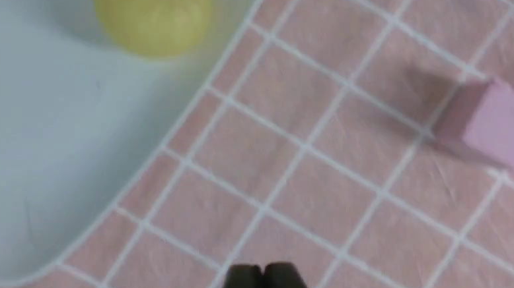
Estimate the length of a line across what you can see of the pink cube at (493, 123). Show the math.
Actual span ~ 3.8 cm
Edge pixels: (475, 159), (512, 88)
Span in the image = sqrt((512 - 475)**2 + (159 - 88)**2) = 80 px
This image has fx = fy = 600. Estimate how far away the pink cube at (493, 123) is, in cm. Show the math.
Distance = focal length * actual span / span in the image = 600 * 3.8 / 80 = 28.5 cm
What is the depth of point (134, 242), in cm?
31.8
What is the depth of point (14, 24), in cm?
30.6
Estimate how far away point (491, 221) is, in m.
0.32
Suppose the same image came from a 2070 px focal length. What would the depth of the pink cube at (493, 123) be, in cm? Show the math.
Distance = focal length * actual span / span in the image = 2070 * 3.8 / 80 = 98.3 cm
